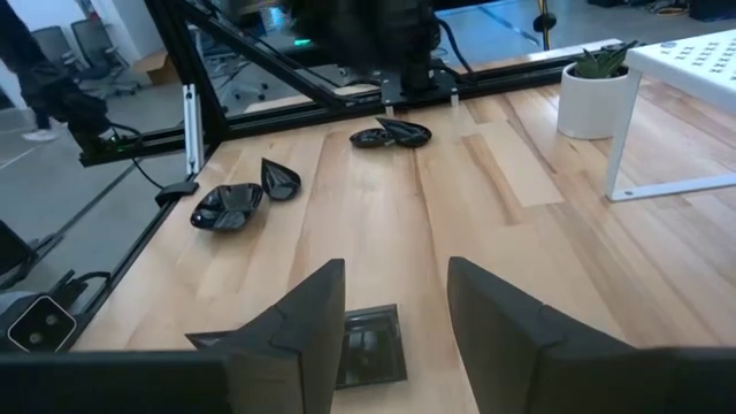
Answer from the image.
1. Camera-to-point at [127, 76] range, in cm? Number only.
437
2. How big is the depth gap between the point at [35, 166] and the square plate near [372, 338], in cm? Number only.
306
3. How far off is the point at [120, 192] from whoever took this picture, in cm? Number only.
254
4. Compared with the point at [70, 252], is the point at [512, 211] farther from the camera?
no
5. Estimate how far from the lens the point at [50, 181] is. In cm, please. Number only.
296
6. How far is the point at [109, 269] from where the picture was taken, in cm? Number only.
41
